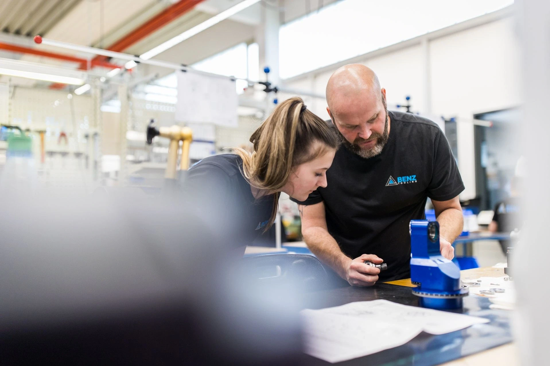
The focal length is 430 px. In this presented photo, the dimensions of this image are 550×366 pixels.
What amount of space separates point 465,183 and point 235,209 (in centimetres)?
436

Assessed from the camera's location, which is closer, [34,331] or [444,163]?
[34,331]

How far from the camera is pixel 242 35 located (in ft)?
22.6

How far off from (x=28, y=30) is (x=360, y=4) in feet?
17.0

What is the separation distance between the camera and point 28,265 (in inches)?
12.6

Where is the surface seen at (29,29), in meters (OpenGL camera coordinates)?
(-3.86, 2.41, -6.82)

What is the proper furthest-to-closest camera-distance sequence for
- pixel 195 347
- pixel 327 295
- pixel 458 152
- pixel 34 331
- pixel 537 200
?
pixel 458 152 > pixel 327 295 > pixel 195 347 > pixel 34 331 > pixel 537 200

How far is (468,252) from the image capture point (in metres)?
4.38

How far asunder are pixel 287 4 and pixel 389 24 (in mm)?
1652

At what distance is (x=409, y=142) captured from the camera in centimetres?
160

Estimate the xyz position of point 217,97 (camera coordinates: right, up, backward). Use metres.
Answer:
(-0.37, 0.55, -2.79)

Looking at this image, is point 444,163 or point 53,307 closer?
point 53,307

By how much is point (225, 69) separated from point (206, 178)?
21.7 ft

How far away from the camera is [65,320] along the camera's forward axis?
328 mm

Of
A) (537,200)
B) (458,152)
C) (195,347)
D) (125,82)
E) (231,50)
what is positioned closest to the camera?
(537,200)

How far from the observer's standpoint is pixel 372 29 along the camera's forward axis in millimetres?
5480

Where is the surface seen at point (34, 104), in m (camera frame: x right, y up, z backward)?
(-1.52, 0.50, -2.75)

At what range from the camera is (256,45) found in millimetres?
6762

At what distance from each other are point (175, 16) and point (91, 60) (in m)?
2.36

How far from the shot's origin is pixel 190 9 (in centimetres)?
509

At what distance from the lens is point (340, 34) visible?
575 centimetres

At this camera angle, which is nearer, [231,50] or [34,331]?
[34,331]

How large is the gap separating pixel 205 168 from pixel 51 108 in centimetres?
219
